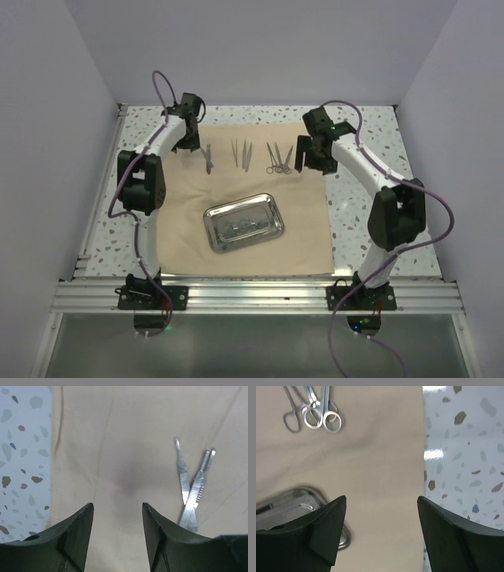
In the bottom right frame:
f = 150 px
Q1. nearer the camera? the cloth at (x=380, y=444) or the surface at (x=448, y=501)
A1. the cloth at (x=380, y=444)

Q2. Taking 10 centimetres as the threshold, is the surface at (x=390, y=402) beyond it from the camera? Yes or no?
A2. yes

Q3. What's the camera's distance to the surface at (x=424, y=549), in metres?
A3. 0.333 metres

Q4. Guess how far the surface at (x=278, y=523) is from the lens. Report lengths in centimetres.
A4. 30.5 centimetres

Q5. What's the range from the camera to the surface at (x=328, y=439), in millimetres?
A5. 232 millimetres

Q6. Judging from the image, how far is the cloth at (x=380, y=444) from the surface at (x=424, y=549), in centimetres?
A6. 24.8 centimetres

